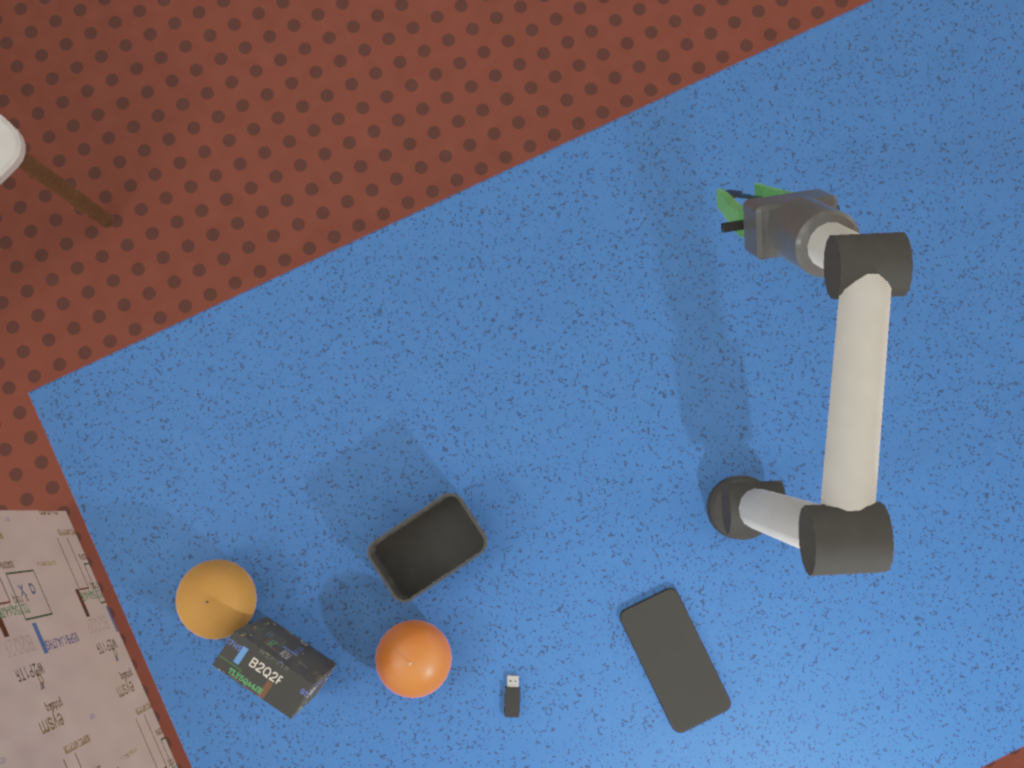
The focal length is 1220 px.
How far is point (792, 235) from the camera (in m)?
1.046
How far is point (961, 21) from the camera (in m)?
1.384
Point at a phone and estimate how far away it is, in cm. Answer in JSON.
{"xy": [675, 660], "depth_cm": 130.1}
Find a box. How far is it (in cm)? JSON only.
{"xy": [274, 665], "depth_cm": 115.5}
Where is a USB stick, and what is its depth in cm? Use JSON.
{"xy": [512, 697], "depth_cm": 129.7}
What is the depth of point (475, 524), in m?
1.263
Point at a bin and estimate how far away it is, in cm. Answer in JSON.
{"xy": [427, 547], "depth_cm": 131.8}
